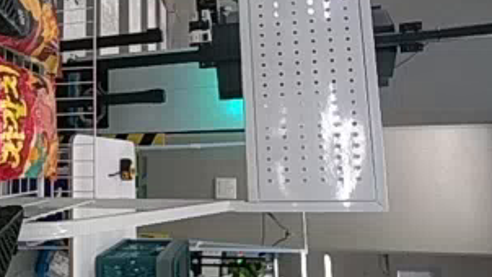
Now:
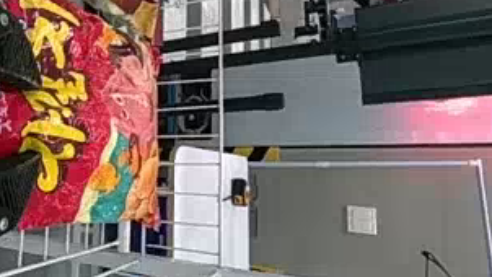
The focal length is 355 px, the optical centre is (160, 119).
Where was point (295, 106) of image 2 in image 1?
[174, 100]
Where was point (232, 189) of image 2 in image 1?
[120, 167]
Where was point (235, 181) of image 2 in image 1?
[123, 161]
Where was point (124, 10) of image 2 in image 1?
[40, 59]
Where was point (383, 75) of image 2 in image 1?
[230, 79]
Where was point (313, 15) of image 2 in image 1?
[205, 11]
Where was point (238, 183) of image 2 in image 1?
[125, 162]
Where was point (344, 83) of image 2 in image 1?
[207, 84]
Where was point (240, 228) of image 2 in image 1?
[127, 197]
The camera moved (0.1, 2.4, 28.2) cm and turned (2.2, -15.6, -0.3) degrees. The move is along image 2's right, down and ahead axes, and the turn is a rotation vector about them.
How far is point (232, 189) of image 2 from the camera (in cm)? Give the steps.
In image 1: (120, 167)
Lens distortion: small
With the camera's turn undone = (120, 167) rotated by (-2.2, 15.6, 0.3) degrees = (217, 181)
Disparity in x = 217 - 232 = -15 px
Pixels from centre = 217 - 160 = 57 px
Depth = (focal length * move right - pixels from centre * move ahead) / disparity = (355 * 0.1 - 57 * 28.2) / (-15) = (35.5 - 1607.4) / (-15) = -1571.9 / (-15) = 104.8 cm
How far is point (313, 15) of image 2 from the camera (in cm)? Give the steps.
In image 1: (205, 11)
Lens distortion: small
With the camera's turn undone = (205, 11) rotated by (-2.2, 15.6, 0.3) degrees = (309, 19)
Disparity in x = 309 - 313 = -4 px, too small to triangulate
Depth by eye ≈ 858.8 cm
